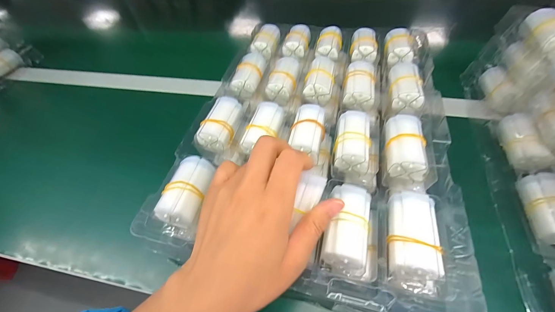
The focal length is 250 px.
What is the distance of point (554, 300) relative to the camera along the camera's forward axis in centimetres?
21.7

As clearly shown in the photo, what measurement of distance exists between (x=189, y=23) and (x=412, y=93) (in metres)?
0.89

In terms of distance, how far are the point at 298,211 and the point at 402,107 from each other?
20.0 cm

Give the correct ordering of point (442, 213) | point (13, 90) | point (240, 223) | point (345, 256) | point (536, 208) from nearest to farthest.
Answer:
point (240, 223), point (345, 256), point (442, 213), point (536, 208), point (13, 90)

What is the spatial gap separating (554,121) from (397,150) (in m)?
0.18

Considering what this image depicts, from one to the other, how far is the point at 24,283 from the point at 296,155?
1153 millimetres

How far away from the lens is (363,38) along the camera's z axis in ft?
1.23

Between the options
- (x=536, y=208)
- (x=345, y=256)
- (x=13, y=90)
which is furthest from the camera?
(x=13, y=90)

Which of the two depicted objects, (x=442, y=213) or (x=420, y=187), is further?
(x=420, y=187)

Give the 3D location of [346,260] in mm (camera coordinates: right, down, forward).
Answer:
(53, 80, 190)

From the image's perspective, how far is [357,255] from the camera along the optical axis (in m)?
0.19

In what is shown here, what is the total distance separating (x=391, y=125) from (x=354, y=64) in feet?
0.38

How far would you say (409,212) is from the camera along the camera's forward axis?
0.21 meters

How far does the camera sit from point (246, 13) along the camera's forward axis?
97.9cm

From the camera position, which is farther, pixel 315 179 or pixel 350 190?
pixel 350 190

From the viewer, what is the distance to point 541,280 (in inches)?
8.95

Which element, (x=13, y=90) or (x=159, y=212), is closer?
(x=159, y=212)

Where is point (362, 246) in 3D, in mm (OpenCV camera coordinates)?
(66, 70, 192)

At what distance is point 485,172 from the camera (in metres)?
0.30

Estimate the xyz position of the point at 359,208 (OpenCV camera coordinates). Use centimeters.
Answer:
(7.0, 4.5, 21.2)

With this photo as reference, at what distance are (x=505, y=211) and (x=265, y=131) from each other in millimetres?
275

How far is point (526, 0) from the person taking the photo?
1.11m

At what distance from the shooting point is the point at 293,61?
13.83 inches
